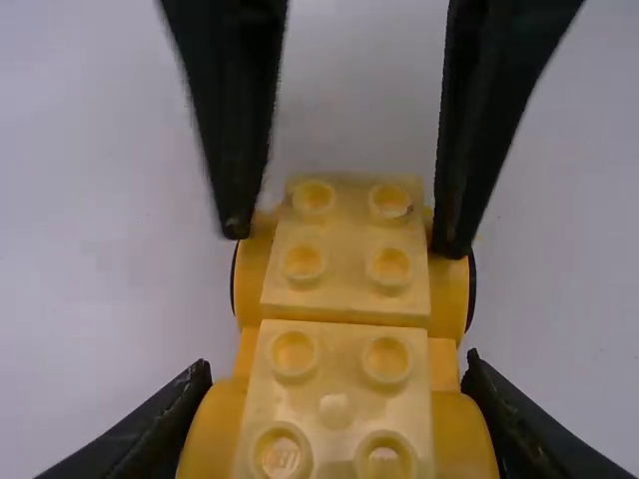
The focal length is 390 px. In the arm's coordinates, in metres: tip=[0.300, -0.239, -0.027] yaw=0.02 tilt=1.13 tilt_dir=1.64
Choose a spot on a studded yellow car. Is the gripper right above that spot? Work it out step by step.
Studded yellow car: at (344, 261)
Going straight down, the gripper lands at: (330, 384)
Offset right in the image ≈ 0.006 m
Offset up in the image ≈ 0.017 m
Image right, in the arm's axes = (cos(yaw), sin(yaw)) = (cos(0.02), sin(0.02)) = (1.000, 0.020)
Image up, in the arm's axes = (-sin(yaw), cos(yaw)) = (-0.020, 1.000)
Move = offset right * image right + offset up * image up = 0.006 * (1.000, 0.020) + 0.017 * (-0.020, 1.000) = (0.006, 0.017) m
New position = tip + move = (0.300, -0.239) + (0.006, 0.017) = (0.306, -0.222) m
Distance to move = sqrt(0.006^2 + 0.017^2) = 0.018 m
Lined up (within 0.02 m)? 0.018 < 0.02, so yes
